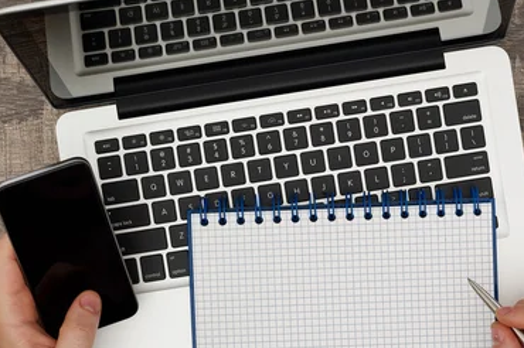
| the laptop camera depth | 81.2 cm. |
| the laptop keyboard seen at (288, 164) real-world length | 26.6 cm. |
| the spiral notebook seen at (343, 311)–the laptop seen at (281, 116) distance | 14.2 cm. |
